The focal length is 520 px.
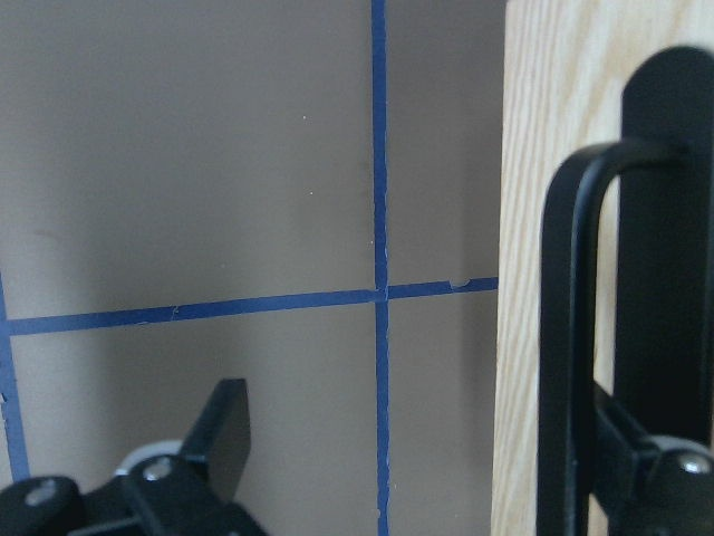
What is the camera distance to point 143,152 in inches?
12.47

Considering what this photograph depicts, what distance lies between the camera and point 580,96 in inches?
6.99

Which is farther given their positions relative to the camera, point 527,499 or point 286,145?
point 286,145

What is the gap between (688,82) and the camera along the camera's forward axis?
0.436 feet

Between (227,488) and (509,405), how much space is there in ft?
0.473

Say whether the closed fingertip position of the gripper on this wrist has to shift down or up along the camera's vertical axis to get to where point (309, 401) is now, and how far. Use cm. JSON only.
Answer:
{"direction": "down", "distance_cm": 5.9}

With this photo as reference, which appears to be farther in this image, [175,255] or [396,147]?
[396,147]

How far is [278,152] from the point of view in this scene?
340 millimetres

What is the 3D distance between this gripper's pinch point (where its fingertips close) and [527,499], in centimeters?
10.3

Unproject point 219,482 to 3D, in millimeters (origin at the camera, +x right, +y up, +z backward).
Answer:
(-32, -47, -113)

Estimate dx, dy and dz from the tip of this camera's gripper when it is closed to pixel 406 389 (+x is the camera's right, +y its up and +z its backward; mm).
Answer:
(19, -55, -237)

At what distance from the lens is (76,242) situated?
1.032ft

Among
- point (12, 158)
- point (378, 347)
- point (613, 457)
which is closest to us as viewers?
point (613, 457)

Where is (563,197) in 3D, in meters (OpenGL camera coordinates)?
(0.047, 0.017, -0.125)

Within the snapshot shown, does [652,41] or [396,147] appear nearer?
[652,41]

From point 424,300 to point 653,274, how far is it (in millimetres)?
250

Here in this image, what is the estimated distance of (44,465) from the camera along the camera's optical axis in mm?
331

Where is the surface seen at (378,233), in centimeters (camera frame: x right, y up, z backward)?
(0.9, 2.3, -36.9)

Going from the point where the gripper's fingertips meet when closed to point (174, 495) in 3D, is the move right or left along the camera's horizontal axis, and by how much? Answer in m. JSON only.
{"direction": "left", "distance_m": 0.046}

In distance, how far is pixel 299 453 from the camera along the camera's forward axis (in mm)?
380

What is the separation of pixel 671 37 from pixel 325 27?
237 millimetres

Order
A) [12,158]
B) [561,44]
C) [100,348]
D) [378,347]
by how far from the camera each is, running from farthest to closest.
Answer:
1. [378,347]
2. [100,348]
3. [12,158]
4. [561,44]

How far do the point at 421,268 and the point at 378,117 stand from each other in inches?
4.36

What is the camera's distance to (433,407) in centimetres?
40.6

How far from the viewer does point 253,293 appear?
351mm

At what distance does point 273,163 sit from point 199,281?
0.091 m

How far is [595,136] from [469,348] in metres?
0.257
